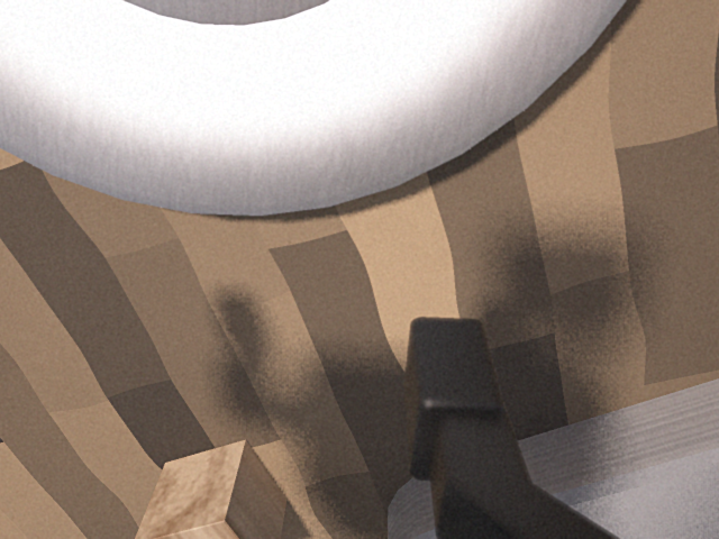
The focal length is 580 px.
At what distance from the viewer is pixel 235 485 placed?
0.641 feet

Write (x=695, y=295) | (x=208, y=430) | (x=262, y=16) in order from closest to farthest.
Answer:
(x=262, y=16) → (x=695, y=295) → (x=208, y=430)

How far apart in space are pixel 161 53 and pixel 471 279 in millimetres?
105

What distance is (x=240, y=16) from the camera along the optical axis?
137 mm

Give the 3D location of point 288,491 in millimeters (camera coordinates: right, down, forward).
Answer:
(-28, 87, 226)

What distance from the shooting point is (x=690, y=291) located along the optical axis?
17.6 cm

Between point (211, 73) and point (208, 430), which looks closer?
point (211, 73)

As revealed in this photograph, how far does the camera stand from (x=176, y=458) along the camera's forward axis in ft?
0.718

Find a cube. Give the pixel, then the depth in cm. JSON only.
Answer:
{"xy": [215, 498], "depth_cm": 19.3}

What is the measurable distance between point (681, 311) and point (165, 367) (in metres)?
0.168

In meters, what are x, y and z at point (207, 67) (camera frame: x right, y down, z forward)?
(-0.037, -0.049, 0.140)

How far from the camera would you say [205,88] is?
0.141 m

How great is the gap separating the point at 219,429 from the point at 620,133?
163 mm

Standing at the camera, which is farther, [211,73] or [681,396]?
[681,396]

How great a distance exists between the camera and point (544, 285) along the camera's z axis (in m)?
0.177

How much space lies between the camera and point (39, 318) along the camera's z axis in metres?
0.188

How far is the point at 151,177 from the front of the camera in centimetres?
14.6
